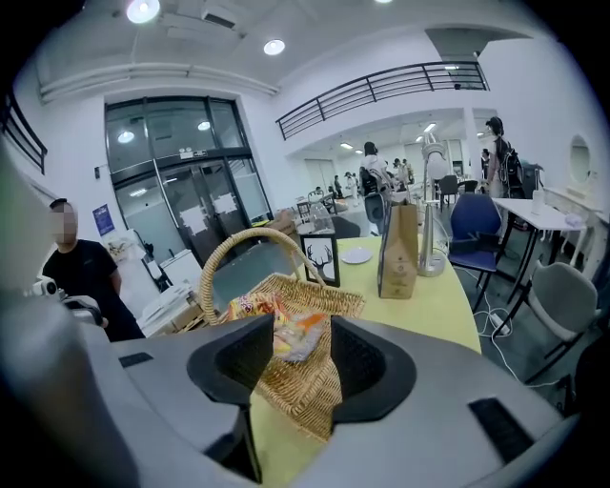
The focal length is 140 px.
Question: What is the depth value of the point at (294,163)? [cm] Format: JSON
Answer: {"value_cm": 468.1}

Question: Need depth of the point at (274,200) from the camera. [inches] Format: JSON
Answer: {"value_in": 161.8}

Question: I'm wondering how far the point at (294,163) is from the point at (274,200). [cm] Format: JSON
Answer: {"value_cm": 175.0}

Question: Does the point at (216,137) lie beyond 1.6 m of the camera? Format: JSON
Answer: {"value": true}

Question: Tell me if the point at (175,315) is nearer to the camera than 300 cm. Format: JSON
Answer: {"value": true}

